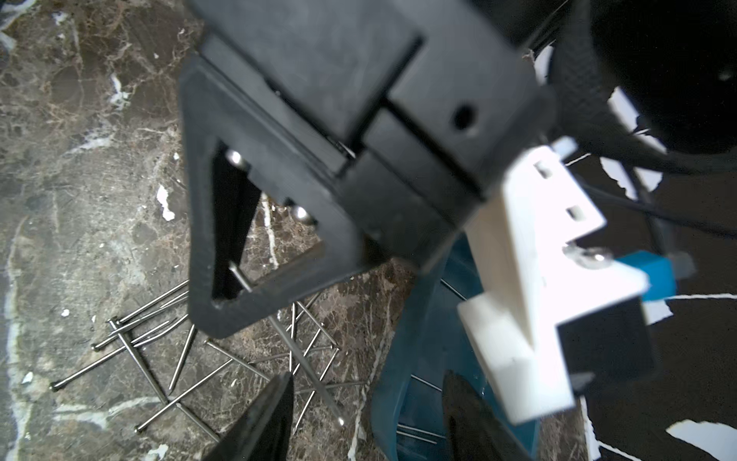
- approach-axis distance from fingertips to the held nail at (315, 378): 9.6 cm
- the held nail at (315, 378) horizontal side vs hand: Left
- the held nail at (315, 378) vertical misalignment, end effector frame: Down by 12.9 cm
